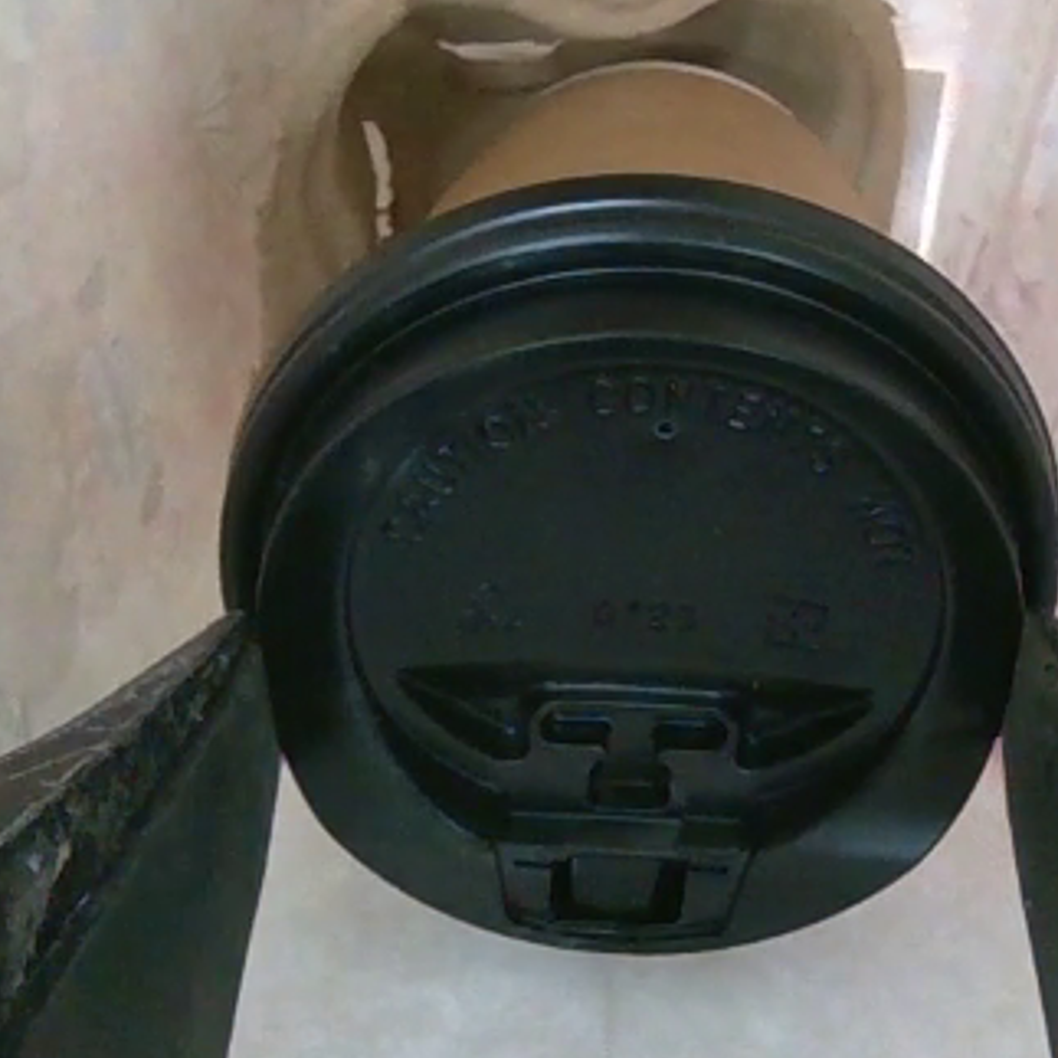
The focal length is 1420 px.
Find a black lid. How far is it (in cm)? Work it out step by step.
Position in the image: (643, 489)
Edges: (224, 563), (1053, 563)
Span in pixels = 1053 − 224 = 829 px
Real span ≈ 8.0 cm
Depth = focal length × real span ÷ span in pixels = 1420 × 8.0 ÷ 829 = 13.7 cm
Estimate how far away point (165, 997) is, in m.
0.105
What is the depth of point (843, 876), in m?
0.153
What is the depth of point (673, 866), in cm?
15.1
